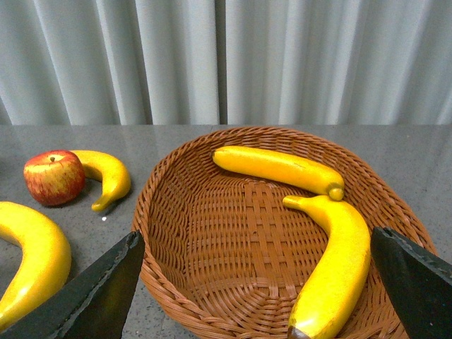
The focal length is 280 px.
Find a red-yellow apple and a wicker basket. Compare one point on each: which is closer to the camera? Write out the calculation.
Red-yellow apple: at (54, 174), depth ≈ 35.2 cm
Wicker basket: at (231, 257), depth ≈ 28.8 cm
Compare the depths: 28.8 < 35.2
Closer to the camera: wicker basket
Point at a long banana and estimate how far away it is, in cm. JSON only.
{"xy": [325, 303], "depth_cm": 19.8}
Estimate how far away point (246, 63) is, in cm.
58.5
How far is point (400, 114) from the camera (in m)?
0.646
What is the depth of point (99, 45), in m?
0.592
